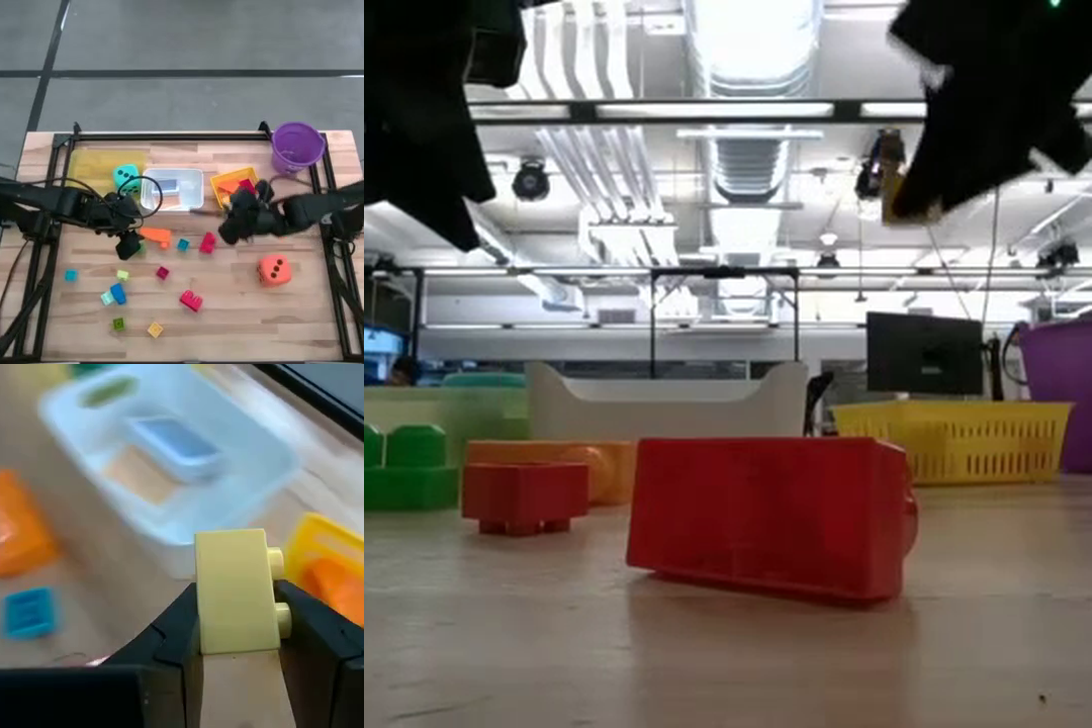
Between the pale yellow block at (233, 590) and pixel (355, 587), the distance is twenty-two centimetres.
The pale yellow block at (233, 590) has a depth from the camera of nine centimetres.
Pixel (287, 390) is at a depth of forty-three centimetres.
Of pixel (320, 513) and pixel (235, 705), the one with the larger depth is pixel (320, 513).
Between pixel (219, 582) and pixel (232, 663), the one that lies farther from the camera is pixel (232, 663).
The estimated depth of pixel (66, 509) from the camera is thirty-three centimetres.
The depth of pixel (355, 587) is twenty-six centimetres.
